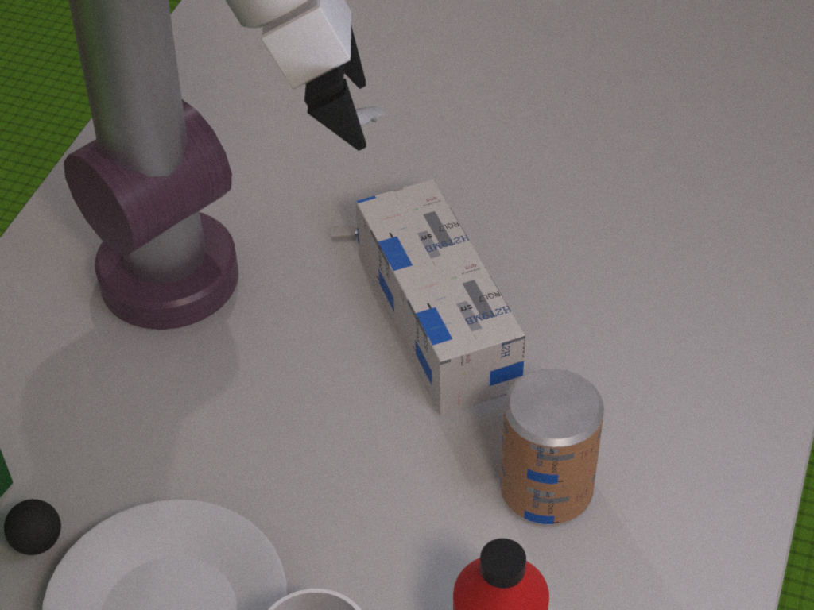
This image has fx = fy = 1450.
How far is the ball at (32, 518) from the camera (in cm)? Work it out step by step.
Actual size ≈ 4.2 cm
Edge pixels: (32, 499), (32, 554)
Size in pixels = 554 - 499 = 55 px
Depth = focal length × actual size / size in pixels = 1450 × 4.2 / 55 = 110.7 cm
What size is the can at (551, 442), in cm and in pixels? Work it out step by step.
Actual size ≈ 12.6 cm
Edge pixels: (546, 524), (556, 368)
Size in pixels = √((556 - 546)² + (524 - 368)²) = 156 px
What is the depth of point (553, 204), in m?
1.377
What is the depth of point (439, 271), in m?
1.223
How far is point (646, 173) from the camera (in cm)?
140.3
